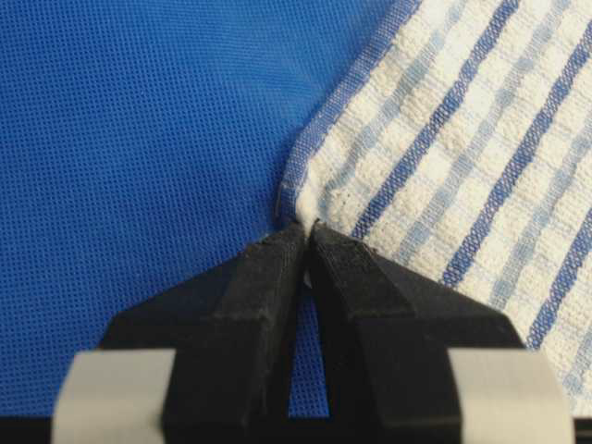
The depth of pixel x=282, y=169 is 0.17 m.
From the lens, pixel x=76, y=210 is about 0.15 m away.
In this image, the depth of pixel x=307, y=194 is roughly 0.17 m.
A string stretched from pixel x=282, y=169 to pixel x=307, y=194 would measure 0.01 m.
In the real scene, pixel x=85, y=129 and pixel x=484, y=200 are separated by 0.11 m, point to point.
